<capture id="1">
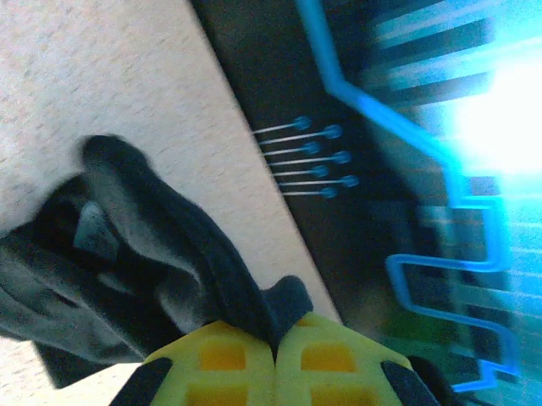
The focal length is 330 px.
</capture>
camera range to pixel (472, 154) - 33.3 centimetres
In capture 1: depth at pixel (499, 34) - 26.4 centimetres
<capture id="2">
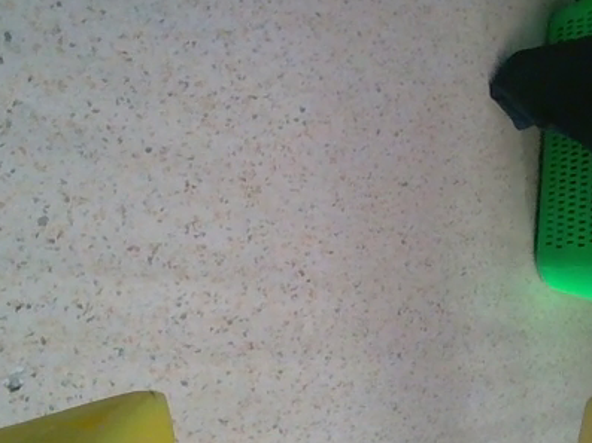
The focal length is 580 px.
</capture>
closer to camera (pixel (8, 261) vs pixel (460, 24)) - pixel (8, 261)
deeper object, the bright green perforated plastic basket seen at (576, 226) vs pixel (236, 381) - the bright green perforated plastic basket seen at (576, 226)
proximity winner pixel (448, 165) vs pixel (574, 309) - pixel (448, 165)
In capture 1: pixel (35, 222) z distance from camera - 28.1 centimetres
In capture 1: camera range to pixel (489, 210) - 35.9 centimetres
